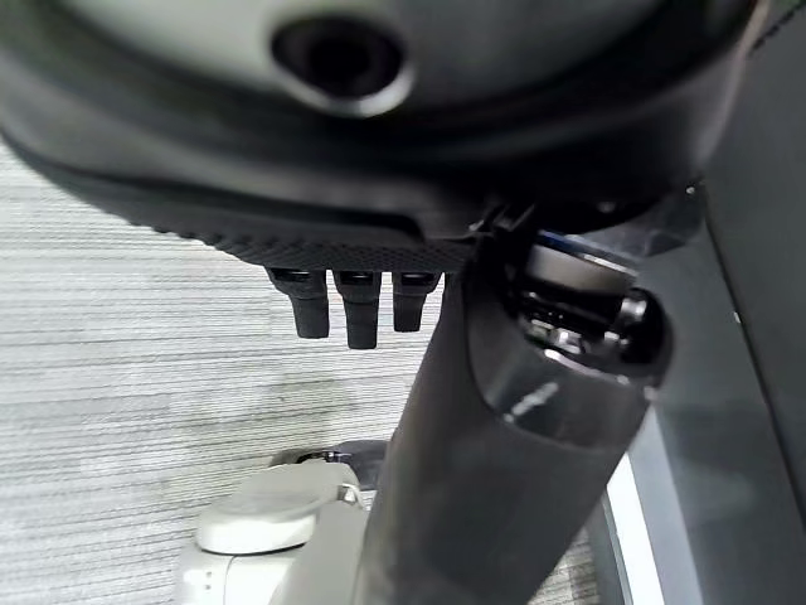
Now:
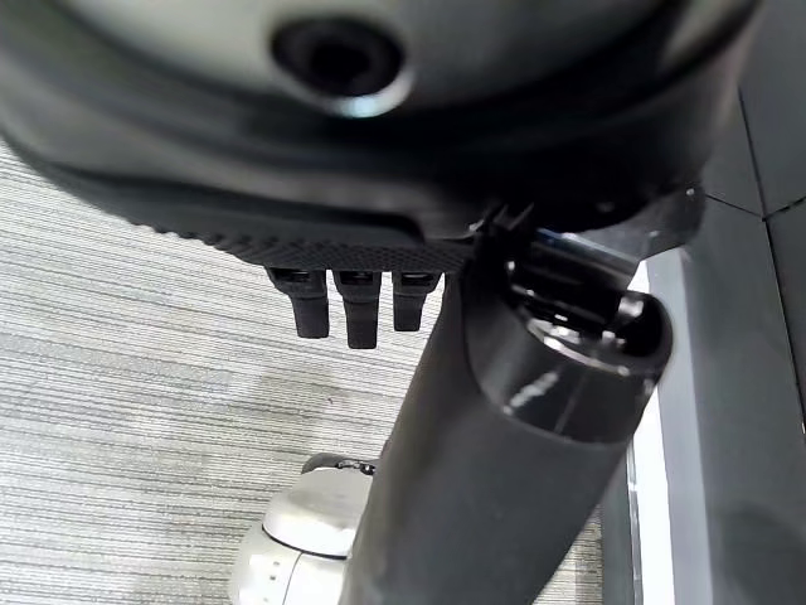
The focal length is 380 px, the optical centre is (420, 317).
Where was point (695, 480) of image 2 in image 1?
hidden
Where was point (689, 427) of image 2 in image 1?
hidden
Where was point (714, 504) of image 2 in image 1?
[674, 407]
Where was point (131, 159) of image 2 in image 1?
on the gripper
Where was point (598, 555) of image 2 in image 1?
hidden
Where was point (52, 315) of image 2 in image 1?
out of view
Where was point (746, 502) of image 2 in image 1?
[703, 397]
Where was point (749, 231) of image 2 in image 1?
hidden
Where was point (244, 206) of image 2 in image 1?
on the gripper
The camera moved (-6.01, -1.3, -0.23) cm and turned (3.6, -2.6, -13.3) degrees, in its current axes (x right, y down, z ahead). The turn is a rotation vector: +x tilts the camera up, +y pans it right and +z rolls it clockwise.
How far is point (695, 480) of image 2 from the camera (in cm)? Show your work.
Same point in image 1: hidden, so can't triangulate
Estimated depth ≈ 52.7 cm
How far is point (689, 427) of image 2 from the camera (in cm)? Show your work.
Same point in image 1: hidden, so can't triangulate
Estimated depth ≈ 54.1 cm
